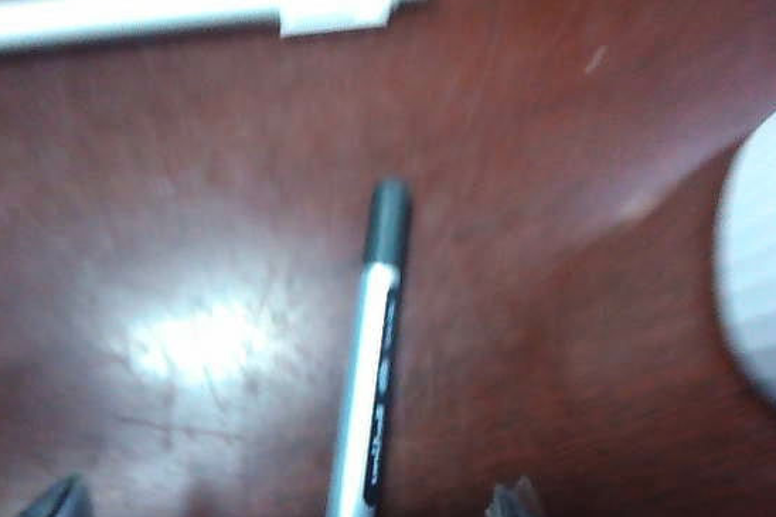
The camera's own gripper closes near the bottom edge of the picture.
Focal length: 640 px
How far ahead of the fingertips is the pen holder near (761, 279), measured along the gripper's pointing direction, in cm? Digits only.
4.8
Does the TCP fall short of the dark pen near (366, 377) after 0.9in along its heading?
Yes
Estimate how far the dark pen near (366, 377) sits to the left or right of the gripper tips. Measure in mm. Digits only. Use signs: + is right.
13
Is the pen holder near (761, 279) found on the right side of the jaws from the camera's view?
Yes
